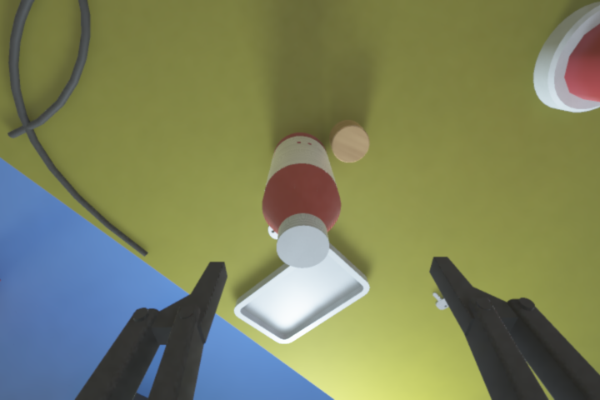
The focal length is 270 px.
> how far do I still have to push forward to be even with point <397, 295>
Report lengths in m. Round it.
0.18 metres.
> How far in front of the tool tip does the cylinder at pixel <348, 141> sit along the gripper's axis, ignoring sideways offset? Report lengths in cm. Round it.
16 centimetres.
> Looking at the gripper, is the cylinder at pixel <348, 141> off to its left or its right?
Right.
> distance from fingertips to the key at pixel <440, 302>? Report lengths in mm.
350 millimetres.
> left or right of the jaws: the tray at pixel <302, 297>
Left.
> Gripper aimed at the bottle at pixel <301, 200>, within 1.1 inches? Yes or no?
Yes.
